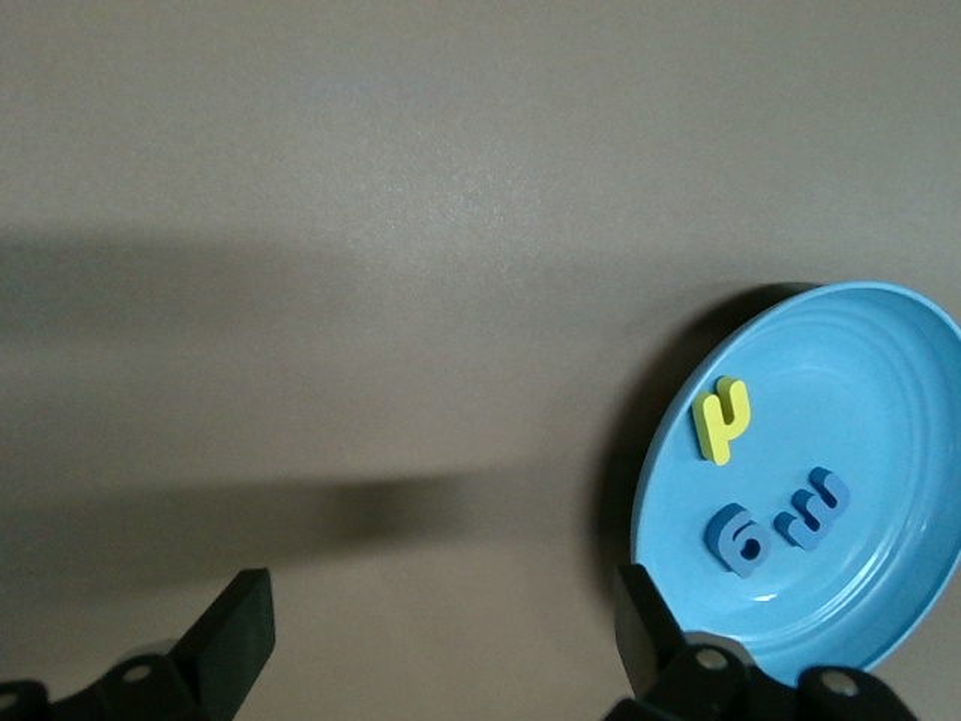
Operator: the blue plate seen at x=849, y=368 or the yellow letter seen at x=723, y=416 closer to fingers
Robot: yellow letter
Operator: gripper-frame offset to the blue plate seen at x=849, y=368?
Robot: 18.3 cm right, then 4.4 cm up, then 11.1 cm forward
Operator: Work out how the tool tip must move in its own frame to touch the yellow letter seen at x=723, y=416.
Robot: 11.5 cm right, then 2.6 cm up, then 8.8 cm forward
